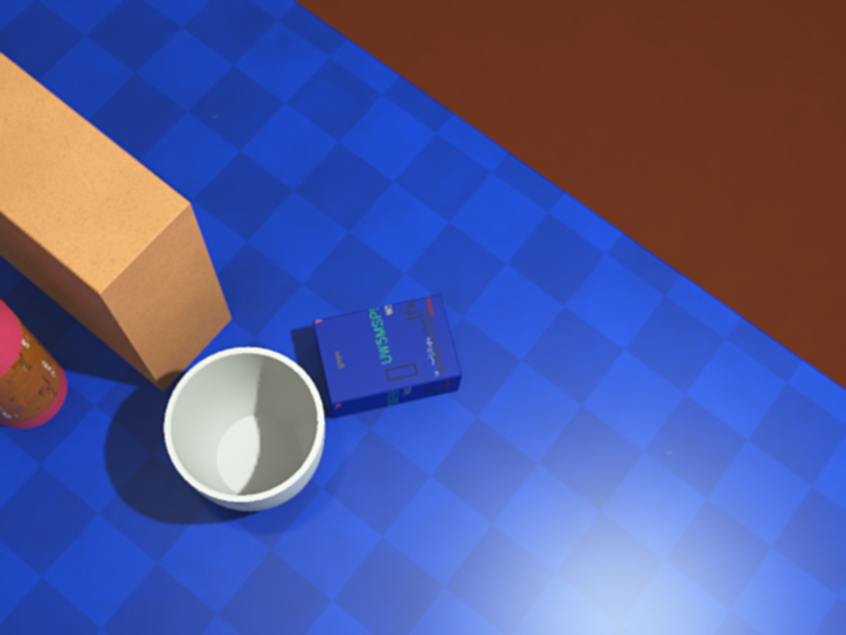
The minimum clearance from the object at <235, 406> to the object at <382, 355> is 1.1 cm.
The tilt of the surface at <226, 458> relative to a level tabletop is 0°.
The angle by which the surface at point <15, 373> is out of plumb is 0°.
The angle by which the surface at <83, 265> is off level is 0°.
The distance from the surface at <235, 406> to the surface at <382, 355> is 9.1 cm.
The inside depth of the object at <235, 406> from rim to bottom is 8.0 cm.
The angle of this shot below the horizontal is 70°.
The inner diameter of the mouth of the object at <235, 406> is 7.7 cm.
